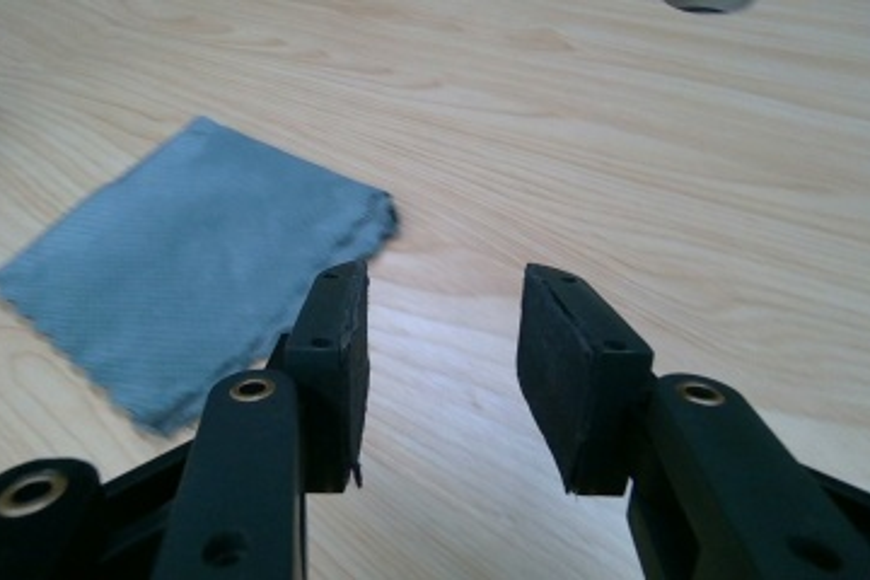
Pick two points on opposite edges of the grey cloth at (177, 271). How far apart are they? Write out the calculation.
Real size: about 12.6 cm
Edge pixels: (75, 362), (302, 163)
Size in the image = sqrt((302 - 75)^2 + (362 - 163)^2) = 302 px
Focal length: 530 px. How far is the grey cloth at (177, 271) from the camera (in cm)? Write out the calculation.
Depth = focal length * real size / size in the image = 530 * 12.6 / 302 = 22.1 cm
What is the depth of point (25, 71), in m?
0.349
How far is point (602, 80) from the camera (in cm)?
26.5
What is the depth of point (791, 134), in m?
0.223
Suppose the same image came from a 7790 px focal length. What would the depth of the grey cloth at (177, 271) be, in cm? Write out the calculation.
Depth = focal length * real size / size in the image = 7790 * 12.6 / 302 = 325.0 cm
